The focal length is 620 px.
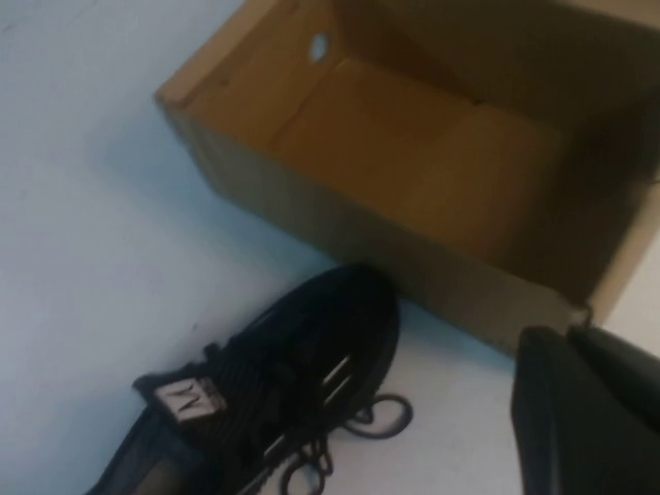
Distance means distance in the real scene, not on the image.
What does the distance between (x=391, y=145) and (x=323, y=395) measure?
0.25 meters

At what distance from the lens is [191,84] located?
45.4cm

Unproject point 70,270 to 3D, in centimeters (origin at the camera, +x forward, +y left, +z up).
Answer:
(55.3, 22.2, -1.4)

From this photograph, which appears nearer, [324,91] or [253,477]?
[253,477]

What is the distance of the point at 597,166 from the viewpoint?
488 millimetres

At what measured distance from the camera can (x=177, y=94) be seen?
1.471 ft

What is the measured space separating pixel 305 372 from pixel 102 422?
0.588ft

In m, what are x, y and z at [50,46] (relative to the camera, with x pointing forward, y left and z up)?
(0.732, 0.317, 0.243)

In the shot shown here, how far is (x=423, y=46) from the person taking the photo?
0.54 m

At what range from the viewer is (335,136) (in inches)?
22.50

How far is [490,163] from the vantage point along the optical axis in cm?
52.6

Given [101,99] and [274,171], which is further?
[101,99]

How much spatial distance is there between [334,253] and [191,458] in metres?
0.20

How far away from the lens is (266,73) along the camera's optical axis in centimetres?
51.7

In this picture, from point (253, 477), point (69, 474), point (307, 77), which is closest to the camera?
point (253, 477)

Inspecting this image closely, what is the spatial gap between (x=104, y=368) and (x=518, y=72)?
0.41 metres

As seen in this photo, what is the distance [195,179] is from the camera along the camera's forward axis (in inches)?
22.96

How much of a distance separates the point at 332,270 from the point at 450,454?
0.15 metres

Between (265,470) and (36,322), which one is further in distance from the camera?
(36,322)

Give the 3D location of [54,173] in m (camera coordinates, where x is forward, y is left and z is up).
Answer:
(0.620, 0.265, 0.080)

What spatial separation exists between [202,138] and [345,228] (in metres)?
0.13

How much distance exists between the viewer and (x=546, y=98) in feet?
1.66

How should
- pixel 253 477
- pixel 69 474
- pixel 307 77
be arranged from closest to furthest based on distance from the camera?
pixel 253 477
pixel 69 474
pixel 307 77
